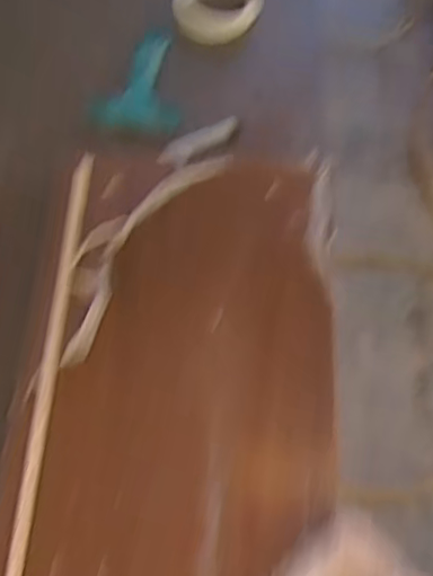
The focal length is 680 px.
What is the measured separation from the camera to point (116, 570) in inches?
19.38

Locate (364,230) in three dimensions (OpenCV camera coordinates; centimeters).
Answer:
(30.2, -11.7, 137.0)

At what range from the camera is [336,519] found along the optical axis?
0.473 m

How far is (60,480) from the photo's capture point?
50.8 cm

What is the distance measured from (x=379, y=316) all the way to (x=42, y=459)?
93.5 centimetres

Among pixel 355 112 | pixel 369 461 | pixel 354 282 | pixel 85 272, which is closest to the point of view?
pixel 85 272

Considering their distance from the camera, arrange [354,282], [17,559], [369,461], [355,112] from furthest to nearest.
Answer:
[355,112], [354,282], [369,461], [17,559]

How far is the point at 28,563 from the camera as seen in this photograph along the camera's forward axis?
0.476m

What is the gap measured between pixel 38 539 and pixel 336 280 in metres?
0.938

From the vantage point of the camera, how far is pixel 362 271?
134.9 centimetres

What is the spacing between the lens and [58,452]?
51.7 cm

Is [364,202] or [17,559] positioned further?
[364,202]

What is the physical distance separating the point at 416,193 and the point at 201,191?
90.3cm

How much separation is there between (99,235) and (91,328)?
0.254 feet

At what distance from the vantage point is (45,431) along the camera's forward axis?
52.1 centimetres

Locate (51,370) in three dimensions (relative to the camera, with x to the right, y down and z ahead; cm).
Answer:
(-12.8, 6.5, 54.4)

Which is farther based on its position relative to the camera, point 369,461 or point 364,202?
point 364,202

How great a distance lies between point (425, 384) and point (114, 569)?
0.909 m

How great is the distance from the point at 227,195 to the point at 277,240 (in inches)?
2.33

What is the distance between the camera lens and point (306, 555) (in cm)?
45.1

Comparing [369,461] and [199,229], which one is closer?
[199,229]

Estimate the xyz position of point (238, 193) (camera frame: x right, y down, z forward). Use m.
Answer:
(0.020, -0.083, 0.603)

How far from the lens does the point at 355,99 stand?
1.629 metres
